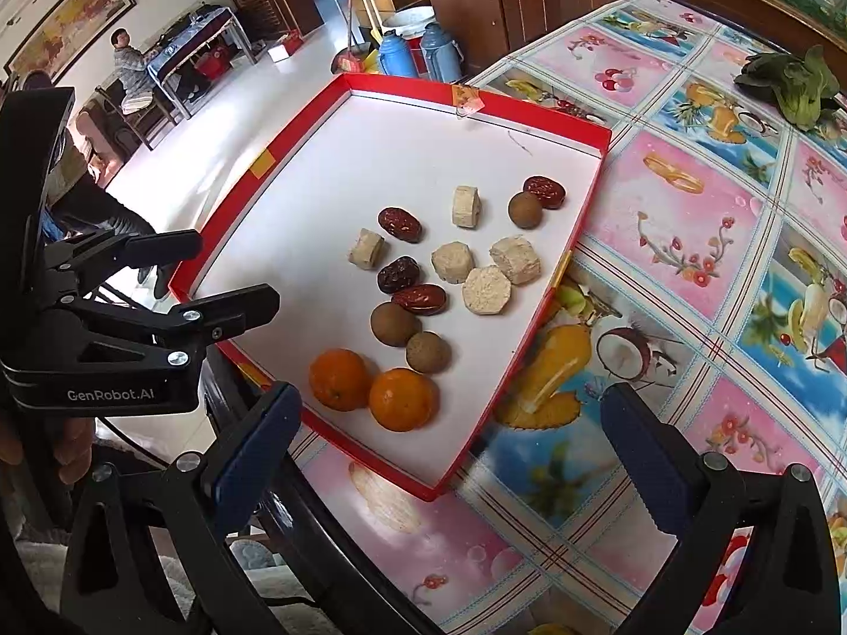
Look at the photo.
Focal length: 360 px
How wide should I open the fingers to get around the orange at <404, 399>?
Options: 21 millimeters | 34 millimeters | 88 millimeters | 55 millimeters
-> 34 millimeters
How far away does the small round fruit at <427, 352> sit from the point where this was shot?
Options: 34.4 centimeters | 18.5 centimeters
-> 18.5 centimeters
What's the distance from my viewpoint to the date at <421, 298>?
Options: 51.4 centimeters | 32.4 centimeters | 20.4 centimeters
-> 20.4 centimeters
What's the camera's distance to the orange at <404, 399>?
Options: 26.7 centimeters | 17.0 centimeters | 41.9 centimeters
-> 17.0 centimeters
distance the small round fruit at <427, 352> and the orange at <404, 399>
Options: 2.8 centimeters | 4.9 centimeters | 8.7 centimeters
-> 2.8 centimeters
